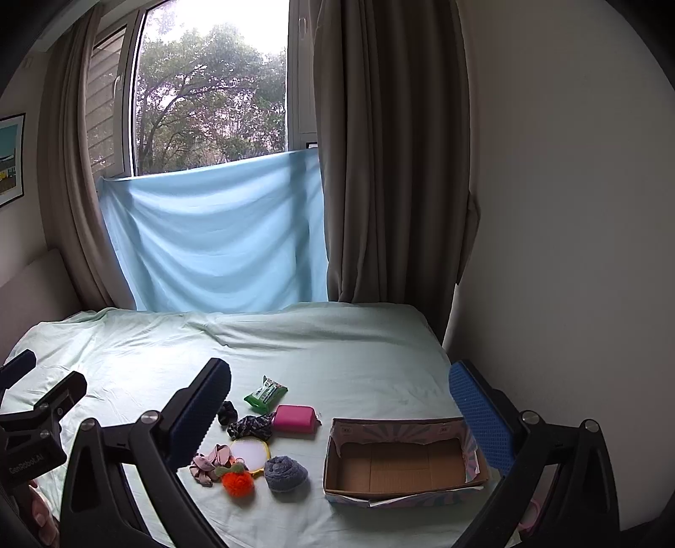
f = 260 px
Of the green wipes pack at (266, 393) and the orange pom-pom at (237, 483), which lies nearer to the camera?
The orange pom-pom.
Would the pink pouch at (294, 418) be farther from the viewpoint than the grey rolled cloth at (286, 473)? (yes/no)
Yes.
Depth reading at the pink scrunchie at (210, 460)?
About 40.3 centimetres.
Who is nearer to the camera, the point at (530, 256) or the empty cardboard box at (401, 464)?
The empty cardboard box at (401, 464).
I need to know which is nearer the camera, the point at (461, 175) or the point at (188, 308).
The point at (461, 175).
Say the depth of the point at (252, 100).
About 81.0 centimetres.
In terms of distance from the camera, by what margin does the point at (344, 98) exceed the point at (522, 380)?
About 11.2 centimetres.
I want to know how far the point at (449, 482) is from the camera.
About 36.8 centimetres.
